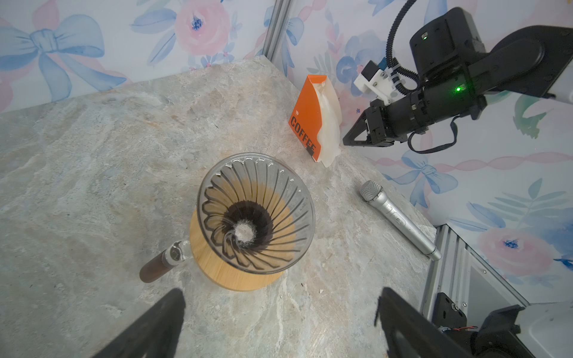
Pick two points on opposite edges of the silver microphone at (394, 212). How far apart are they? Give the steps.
True size: about 23.6 cm
Edge pixels: (363, 184), (441, 255)
Size in the image = sqrt((441 - 363)^2 + (255 - 184)^2) = 105 px
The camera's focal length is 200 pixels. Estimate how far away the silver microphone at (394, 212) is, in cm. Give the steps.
Depth = focal length * true size / size in the image = 200 * 23.6 / 105 = 45.0 cm
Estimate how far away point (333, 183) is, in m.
0.49
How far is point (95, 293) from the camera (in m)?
0.24
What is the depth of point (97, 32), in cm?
32.9
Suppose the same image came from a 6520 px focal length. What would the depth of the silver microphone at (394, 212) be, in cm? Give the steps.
Depth = focal length * true size / size in the image = 6520 * 23.6 / 105 = 1465.4 cm
